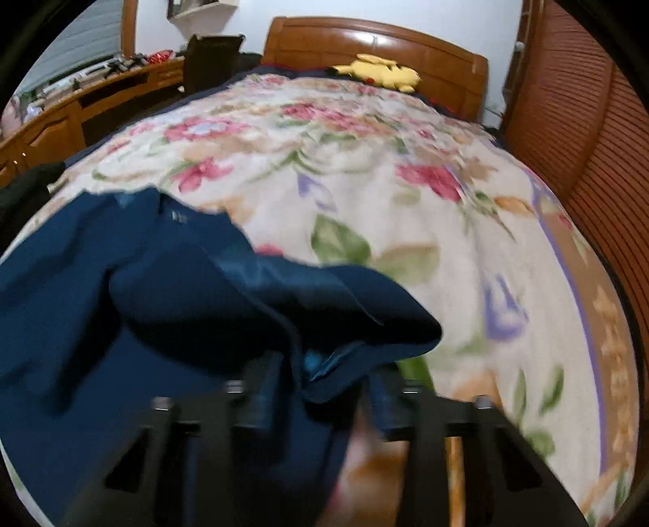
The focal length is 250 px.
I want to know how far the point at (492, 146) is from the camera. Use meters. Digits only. 0.730
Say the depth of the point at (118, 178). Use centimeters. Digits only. 31.5
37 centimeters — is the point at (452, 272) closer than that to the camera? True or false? true
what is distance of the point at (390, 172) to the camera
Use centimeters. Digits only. 38.0
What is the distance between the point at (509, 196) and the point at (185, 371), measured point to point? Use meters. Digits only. 0.550
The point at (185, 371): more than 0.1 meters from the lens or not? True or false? true
